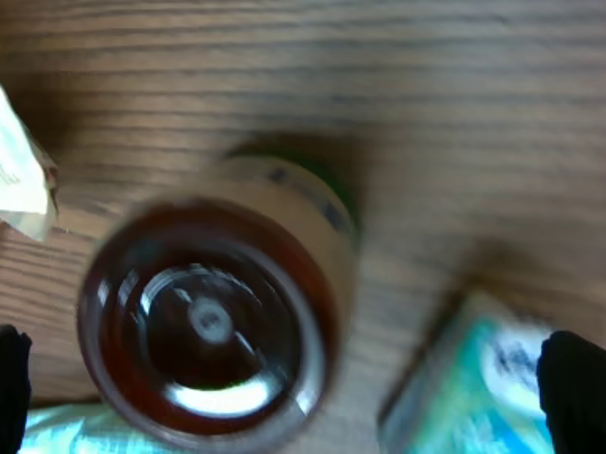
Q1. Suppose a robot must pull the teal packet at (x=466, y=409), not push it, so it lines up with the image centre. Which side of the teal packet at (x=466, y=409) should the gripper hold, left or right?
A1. Left.

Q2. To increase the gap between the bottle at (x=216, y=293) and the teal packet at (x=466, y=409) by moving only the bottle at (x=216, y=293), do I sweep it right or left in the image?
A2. Left.

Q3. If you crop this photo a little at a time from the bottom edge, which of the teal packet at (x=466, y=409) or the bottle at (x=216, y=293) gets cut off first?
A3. The teal packet.

